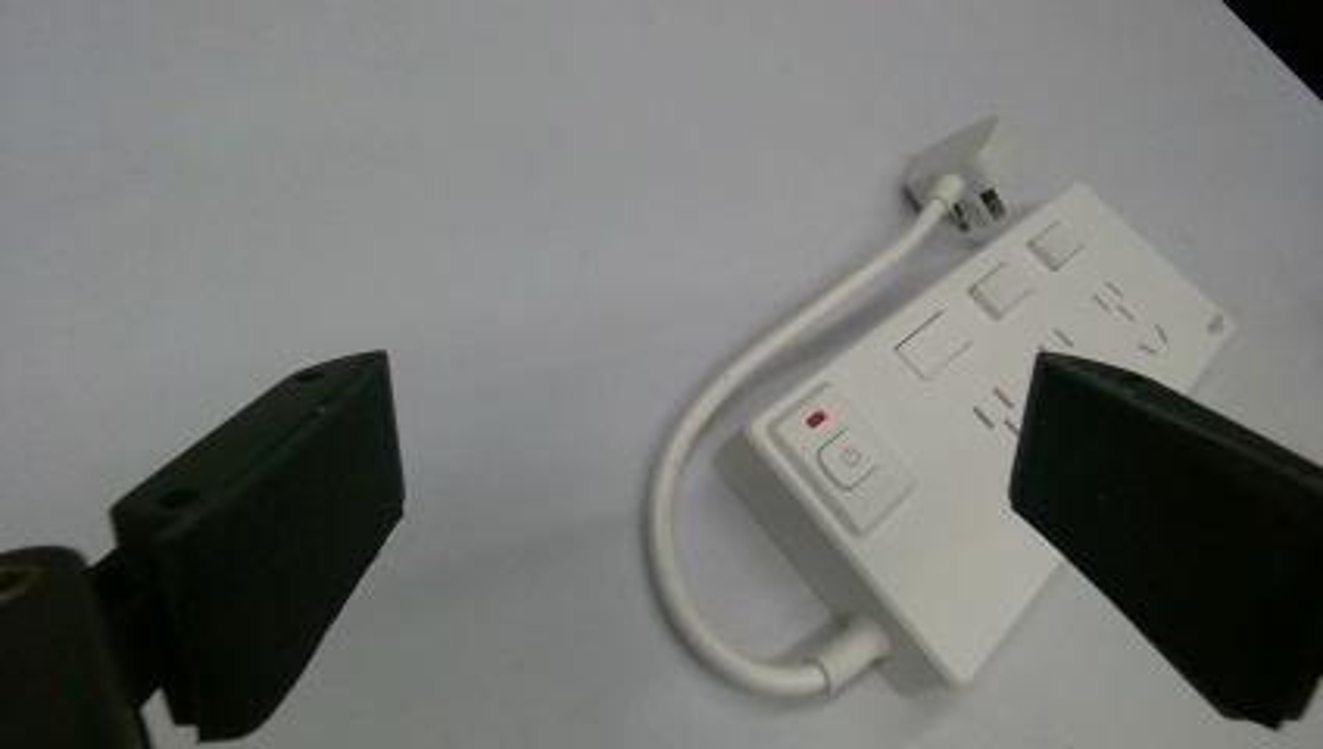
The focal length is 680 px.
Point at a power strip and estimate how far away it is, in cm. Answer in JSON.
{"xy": [865, 469], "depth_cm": 18.4}
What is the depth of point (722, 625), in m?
0.181
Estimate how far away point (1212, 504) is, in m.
0.070
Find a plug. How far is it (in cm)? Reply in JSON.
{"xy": [965, 154], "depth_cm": 26.1}
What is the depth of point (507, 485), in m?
0.183
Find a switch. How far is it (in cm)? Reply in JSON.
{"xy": [1059, 241], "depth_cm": 25.7}
